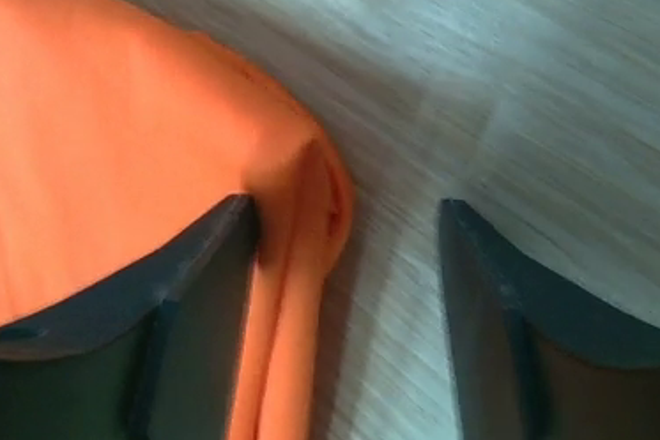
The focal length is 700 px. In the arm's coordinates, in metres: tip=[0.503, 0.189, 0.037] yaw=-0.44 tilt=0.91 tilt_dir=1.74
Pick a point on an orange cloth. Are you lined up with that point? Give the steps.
Orange cloth: pixel (55, 129)
Where the gripper would land, going straight down: (388, 194)
Error right in the image ≈ -0.098 m
Error up in the image ≈ 0.008 m
Image right, in the arm's axes = (cos(yaw), sin(yaw)) = (cos(-0.44), sin(-0.44)) = (0.905, -0.426)
Image up, in the arm's axes = (-sin(yaw), cos(yaw)) = (0.426, 0.905)
Move = error right × image right + error up × image up = -0.098 × (0.905, -0.426) + 0.008 × (0.426, 0.905) = (-0.085, 0.049) m
Target = tip + move = (0.503, 0.189) + (-0.085, 0.049) = (0.418, 0.238) m
Length of the move = √((-0.085)² + 0.049²) = 0.098 m
Lined up (within 0.02 m)? 0.098 ≥ 0.02, so no
